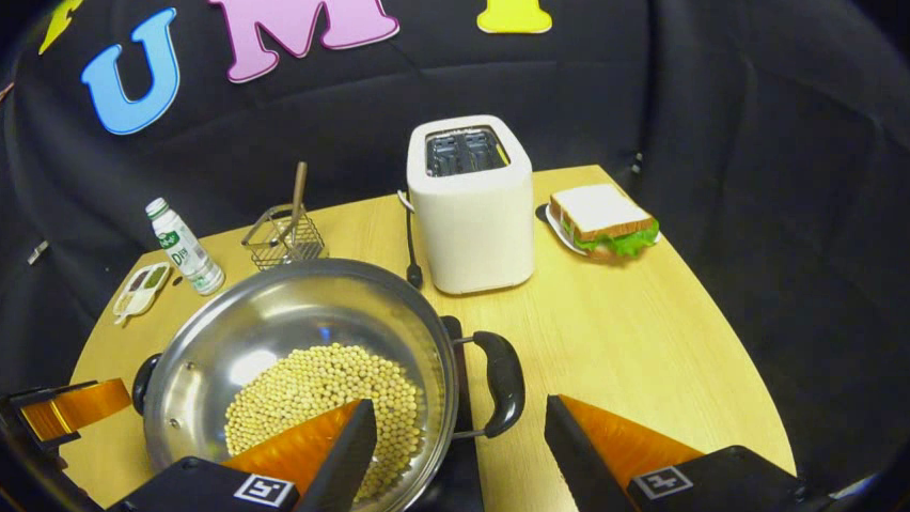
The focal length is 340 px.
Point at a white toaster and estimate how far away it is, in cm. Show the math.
Position in the image: (470, 187)
Endpoints: (415, 212), (532, 194)
Size in the image = √((532 − 415)² + (212 − 194)²) = 118 px
Physical size ≈ 11.2 cm
Depth = focal length × physical size ÷ size in the image = 340 × 11.2 ÷ 118 = 32.3 cm
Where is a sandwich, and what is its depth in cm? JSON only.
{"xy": [608, 225], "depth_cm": 37.5}
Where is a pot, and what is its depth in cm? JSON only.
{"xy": [328, 299], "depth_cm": 29.4}
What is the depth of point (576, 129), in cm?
73.7
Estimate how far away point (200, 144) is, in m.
0.597
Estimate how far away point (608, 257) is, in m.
0.383
